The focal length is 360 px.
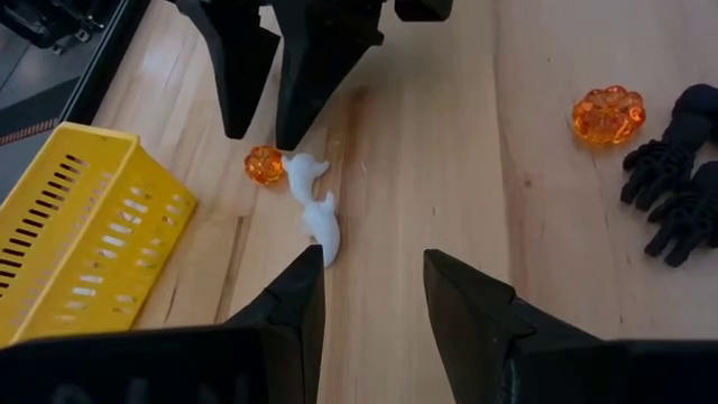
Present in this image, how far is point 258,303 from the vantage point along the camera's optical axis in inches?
2.70

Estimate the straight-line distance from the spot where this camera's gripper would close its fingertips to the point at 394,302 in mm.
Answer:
45

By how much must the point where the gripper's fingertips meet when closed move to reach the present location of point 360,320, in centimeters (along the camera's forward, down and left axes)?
(4.3, 2.9, 1.0)

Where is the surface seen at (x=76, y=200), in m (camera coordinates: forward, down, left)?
(0.255, -0.004, 0.202)

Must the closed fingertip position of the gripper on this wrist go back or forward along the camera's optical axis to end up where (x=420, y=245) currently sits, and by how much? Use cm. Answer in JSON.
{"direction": "forward", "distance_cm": 4.6}

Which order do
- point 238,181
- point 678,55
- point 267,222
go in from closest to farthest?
point 678,55
point 267,222
point 238,181

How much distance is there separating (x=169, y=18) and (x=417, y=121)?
353 millimetres

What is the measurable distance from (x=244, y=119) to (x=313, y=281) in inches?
6.62

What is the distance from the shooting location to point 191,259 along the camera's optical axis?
215 mm

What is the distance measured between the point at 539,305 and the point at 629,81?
0.10 m

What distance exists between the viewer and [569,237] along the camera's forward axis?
131mm

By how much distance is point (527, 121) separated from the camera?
157 mm

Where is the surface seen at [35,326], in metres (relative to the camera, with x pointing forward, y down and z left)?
(0.165, 0.055, 0.149)

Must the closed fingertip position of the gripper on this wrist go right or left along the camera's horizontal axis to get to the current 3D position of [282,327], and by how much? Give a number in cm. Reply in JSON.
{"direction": "left", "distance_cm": 2.3}

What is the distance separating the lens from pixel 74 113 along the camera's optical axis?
357 millimetres

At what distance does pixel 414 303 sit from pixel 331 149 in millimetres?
97

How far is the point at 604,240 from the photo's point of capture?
0.13m

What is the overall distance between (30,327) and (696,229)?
0.26 m

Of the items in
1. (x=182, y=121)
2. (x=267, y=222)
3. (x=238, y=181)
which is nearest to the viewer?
(x=267, y=222)

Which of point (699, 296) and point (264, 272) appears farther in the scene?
point (264, 272)

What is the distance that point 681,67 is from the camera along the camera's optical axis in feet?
0.45

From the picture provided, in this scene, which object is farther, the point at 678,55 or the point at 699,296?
the point at 678,55

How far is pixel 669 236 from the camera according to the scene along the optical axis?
0.11 metres

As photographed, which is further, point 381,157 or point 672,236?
point 381,157

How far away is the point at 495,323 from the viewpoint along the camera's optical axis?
0.07 meters

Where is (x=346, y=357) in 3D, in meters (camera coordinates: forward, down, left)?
(0.149, 0.062, 0.006)
